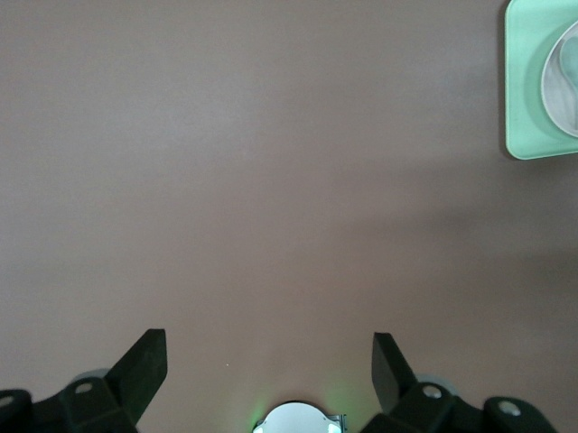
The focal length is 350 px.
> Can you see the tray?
yep
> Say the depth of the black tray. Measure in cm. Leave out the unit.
black tray not visible
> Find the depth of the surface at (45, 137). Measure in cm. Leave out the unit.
62.8
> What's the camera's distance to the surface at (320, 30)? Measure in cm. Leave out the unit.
57.5
